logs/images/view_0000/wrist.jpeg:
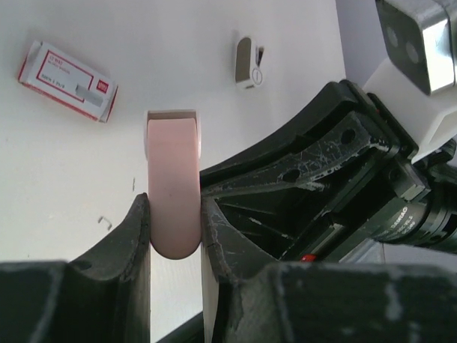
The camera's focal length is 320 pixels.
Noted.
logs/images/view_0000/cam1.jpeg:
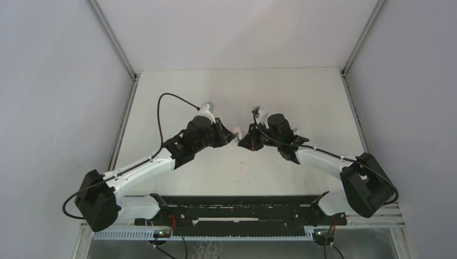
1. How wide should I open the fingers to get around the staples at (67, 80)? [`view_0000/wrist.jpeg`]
1.5 inches
